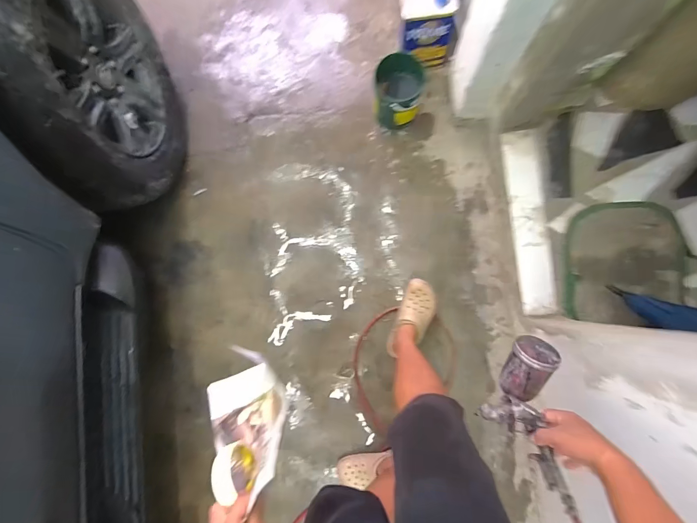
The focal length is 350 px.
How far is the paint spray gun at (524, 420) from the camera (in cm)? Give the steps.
Opposite edges: (548, 343), (571, 522)
Physical span ≈ 34.1 cm
Span in pixels = sqrt((571 - 548)^2 + (522 - 343)^2) = 180 px
Distance = focal length * physical span / span in pixels = 350 * 34.1 / 180 = 66.3 cm
